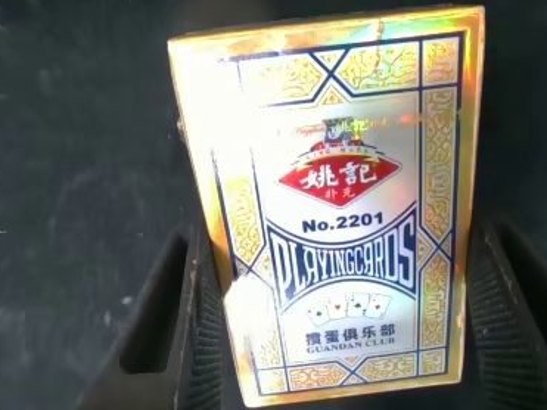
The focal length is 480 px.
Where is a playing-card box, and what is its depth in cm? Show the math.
Position in the image: (338, 211)
Edges: (208, 223), (472, 190)
Size in the image = √((472 - 208)² + (223 - 190)²) = 266 px
True size ≈ 5.7 cm
Depth = focal length × true size / size in the image = 480 × 5.7 / 266 = 10.3 cm
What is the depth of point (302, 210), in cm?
10.1
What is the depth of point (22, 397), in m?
0.166
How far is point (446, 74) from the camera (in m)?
0.091
